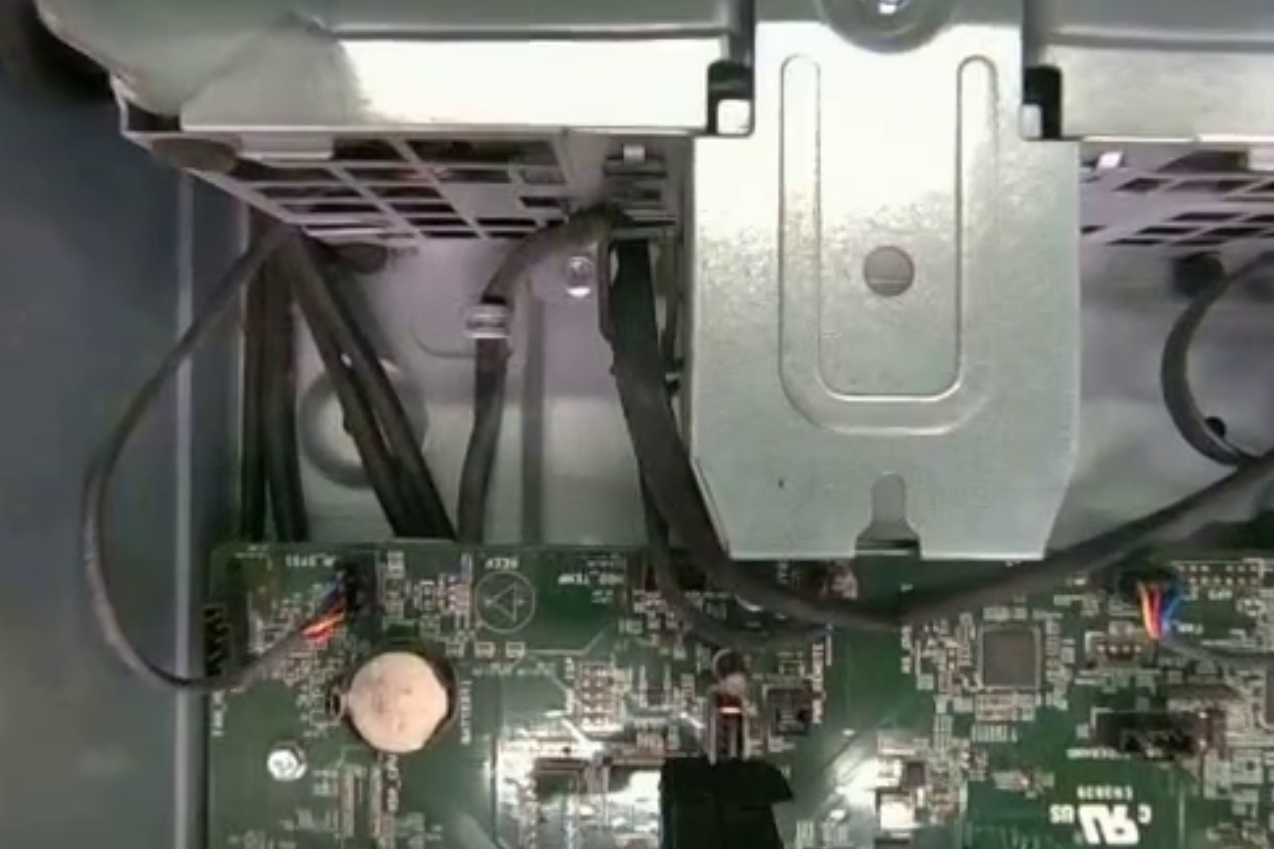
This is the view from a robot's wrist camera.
Can you estimate how wide the coin battery near <397, 698> actually is (meters)?
Answer:
0.020 metres.
Give me the direct distance from the metal drive bracket near <879, 210> to the coin battery near <397, 698>. Report lengths in meters.
Answer:
0.135 metres.
